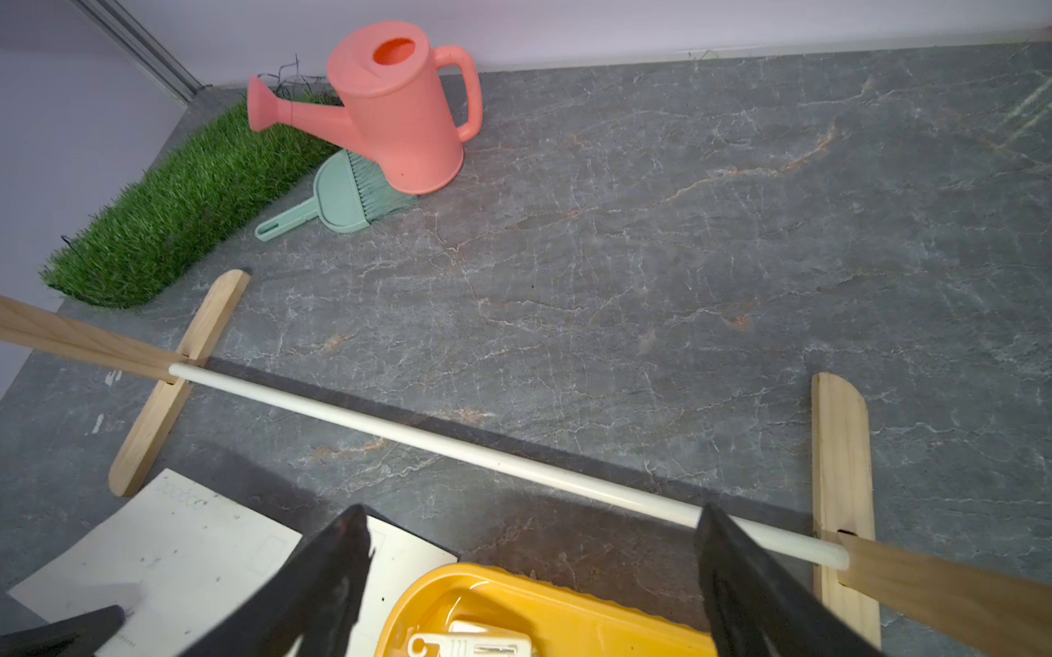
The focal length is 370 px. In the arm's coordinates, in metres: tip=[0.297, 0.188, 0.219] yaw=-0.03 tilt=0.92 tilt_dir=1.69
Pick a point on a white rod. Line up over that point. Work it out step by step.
White rod: at (455, 449)
Going straight down, the gripper lands at: (582, 515)
Offset right in the picture ≈ -0.094 m
Offset up in the picture ≈ 0.042 m
Picture right, in the arm's axes = (cos(yaw), sin(yaw)) = (cos(-0.03), sin(-0.03)) = (1.000, -0.030)
Picture up, in the arm's axes = (-sin(yaw), cos(yaw)) = (0.030, 1.000)
Move = offset right × picture right + offset up × picture up = -0.094 × (1.000, -0.030) + 0.042 × (0.030, 1.000) = (-0.093, 0.045) m
Goal = tip + move = (0.297, 0.188) + (-0.093, 0.045) = (0.204, 0.233) m
Length of the move = √((-0.093)² + 0.045²) = 0.103 m
Already lined up (within 0.02 m)? 0.103 ≥ 0.02, so no
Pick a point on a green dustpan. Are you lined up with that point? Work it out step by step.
Green dustpan: at (341, 199)
Going straight down, the gripper lands at: (582, 515)
Offset right in the picture ≈ -0.264 m
Offset up in the picture ≈ 0.308 m
Picture right, in the arm's axes = (cos(yaw), sin(yaw)) = (cos(-0.03), sin(-0.03)) = (1.000, -0.030)
Picture up, in the arm's axes = (-sin(yaw), cos(yaw)) = (0.030, 1.000)
Move = offset right × picture right + offset up × picture up = -0.264 × (1.000, -0.030) + 0.308 × (0.030, 1.000) = (-0.255, 0.316) m
Goal = tip + move = (0.297, 0.188) + (-0.255, 0.316) = (0.042, 0.504) m
Length of the move = √((-0.255)² + 0.316²) = 0.406 m
Lined up (within 0.02 m)? 0.406 ≥ 0.02, so no
